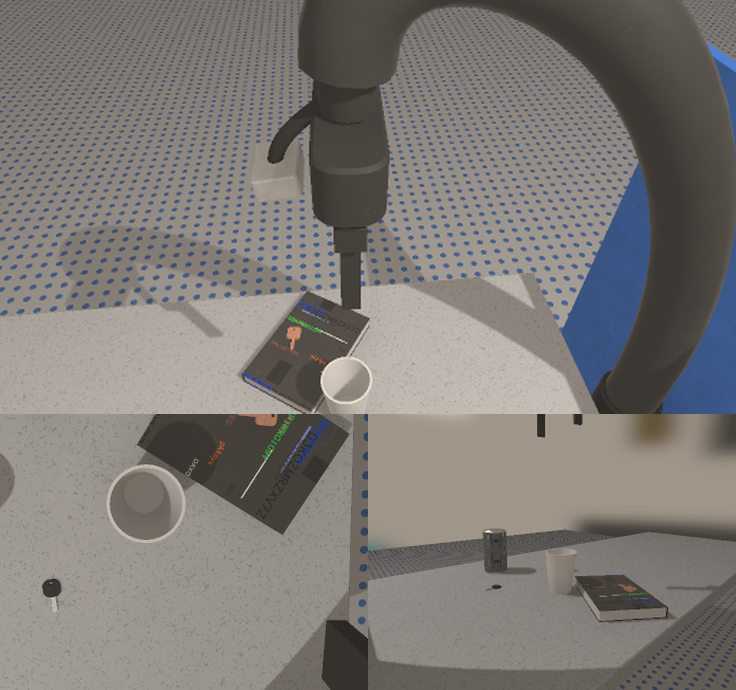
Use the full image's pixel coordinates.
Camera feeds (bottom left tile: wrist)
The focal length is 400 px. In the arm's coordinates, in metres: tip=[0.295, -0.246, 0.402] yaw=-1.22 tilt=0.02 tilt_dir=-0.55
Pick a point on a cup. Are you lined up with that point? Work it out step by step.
Cup: at (146, 504)
Spot straight below the gripper: (136, 500)
Offset right in the image ≈ 0.011 m
Offset up in the image ≈ -0.004 m
Image right, in the arm's axes = (cos(yaw), sin(yaw)) = (cos(-1.22), sin(-1.22)) = (0.344, -0.939)
Image up, in the arm's axes = (-sin(yaw), cos(yaw)) = (0.939, 0.344)
Move = offset right * image right + offset up * image up = 0.011 * (0.344, -0.939) + (-0.004) * (0.939, 0.344) = (0.000, -0.012) m
Target = tip + move = (0.295, -0.246) + (0.000, -0.012) = (0.295, -0.258) m
Length of the move = sqrt(0.000^2 + (-0.012)^2) = 0.012 m
Lined up (within 0.02 m)? 0.012 < 0.02, so yes
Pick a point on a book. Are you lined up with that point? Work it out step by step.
Book: at (236, 442)
Spot straight below the gripper: (136, 500)
Offset right in the image ≈ 0.108 m
Offset up in the image ≈ 0.065 m
Image right, in the arm's axes = (cos(yaw), sin(yaw)) = (cos(-1.22), sin(-1.22)) = (0.344, -0.939)
Image up, in the arm's axes = (-sin(yaw), cos(yaw)) = (0.939, 0.344)
Move = offset right * image right + offset up * image up = 0.108 * (0.344, -0.939) + 0.065 * (0.939, 0.344) = (0.098, -0.079) m
Target = tip + move = (0.295, -0.246) + (0.098, -0.079) = (0.393, -0.325) m
Length of the move = sqrt(0.098^2 + (-0.079)^2) = 0.126 m
Lined up (within 0.02 m)? 0.126 >= 0.02, so no
